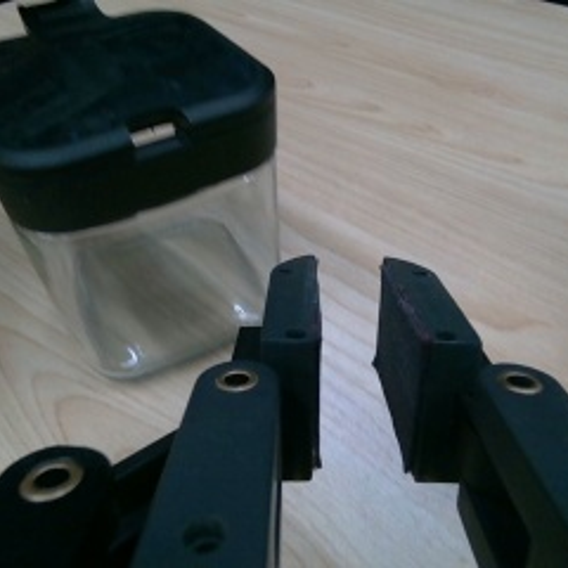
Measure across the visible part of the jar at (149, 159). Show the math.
Actual size ≈ 7.4 cm
Endpoints: (14, 231), (274, 95)
Size in pixels = √((274 - 14)² + (231 - 95)²) = 293 px
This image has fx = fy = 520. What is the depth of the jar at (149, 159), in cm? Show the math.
Distance from the camera = focal length · actual size / size in pixels = 520 · 7.4 / 293 = 13.1 cm
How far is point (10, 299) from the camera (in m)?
0.20
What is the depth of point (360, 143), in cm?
27.1
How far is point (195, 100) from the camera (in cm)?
12.5
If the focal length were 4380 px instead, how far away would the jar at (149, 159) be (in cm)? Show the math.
Distance from the camera = focal length · actual size / size in pixels = 4380 · 7.4 / 293 = 110.6 cm
